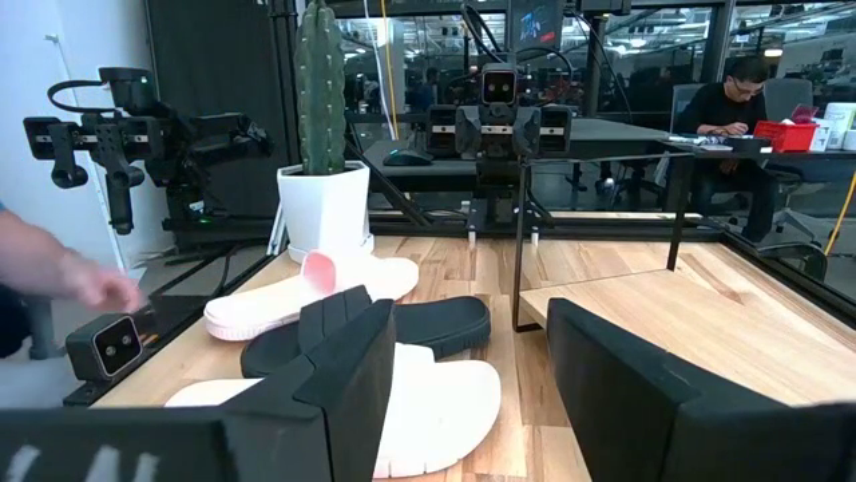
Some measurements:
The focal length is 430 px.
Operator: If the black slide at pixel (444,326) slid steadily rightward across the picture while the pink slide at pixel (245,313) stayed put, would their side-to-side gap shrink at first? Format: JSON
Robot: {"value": "no"}
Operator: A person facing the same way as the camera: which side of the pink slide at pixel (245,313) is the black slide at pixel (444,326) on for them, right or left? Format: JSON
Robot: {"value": "right"}
